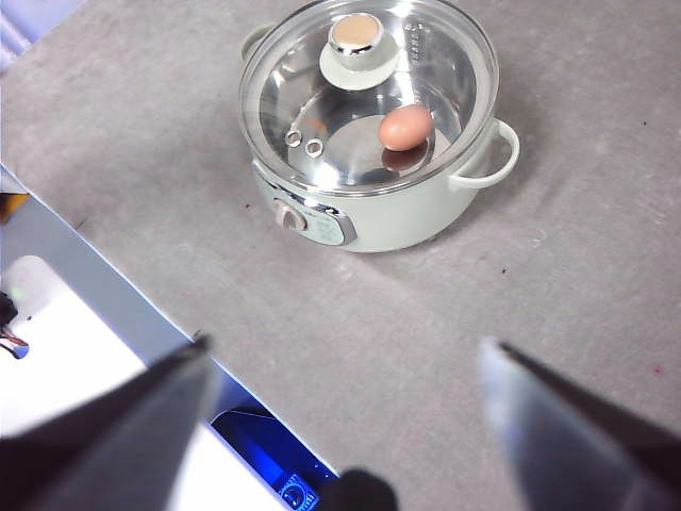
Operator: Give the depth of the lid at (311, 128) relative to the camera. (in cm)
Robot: 54.6
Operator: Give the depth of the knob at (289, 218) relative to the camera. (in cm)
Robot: 45.4
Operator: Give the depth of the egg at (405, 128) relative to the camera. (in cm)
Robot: 45.0
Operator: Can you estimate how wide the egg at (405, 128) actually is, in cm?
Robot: 5.3
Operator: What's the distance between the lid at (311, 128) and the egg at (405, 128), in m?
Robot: 0.138
